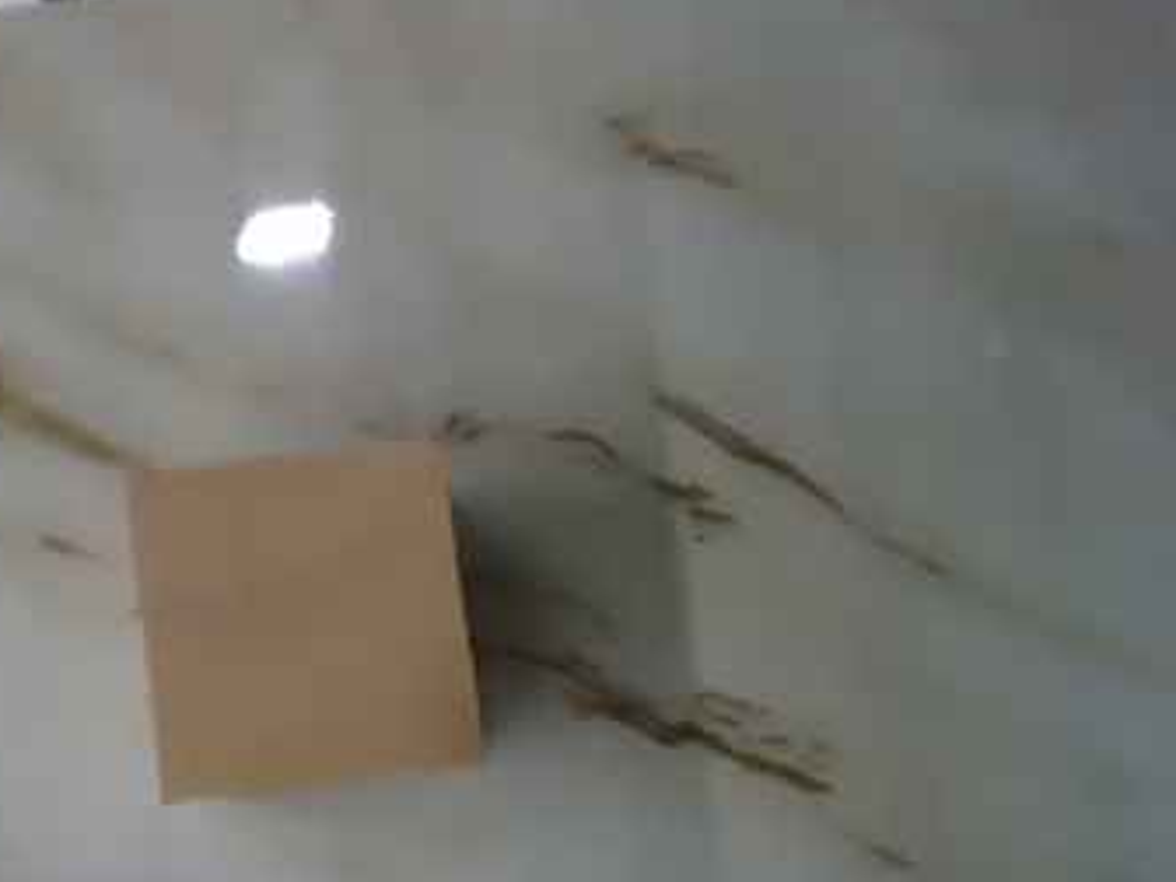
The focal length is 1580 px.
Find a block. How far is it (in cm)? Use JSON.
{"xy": [292, 547], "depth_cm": 27.6}
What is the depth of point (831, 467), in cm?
33.7
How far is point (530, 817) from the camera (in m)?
0.330
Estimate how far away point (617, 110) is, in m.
0.344
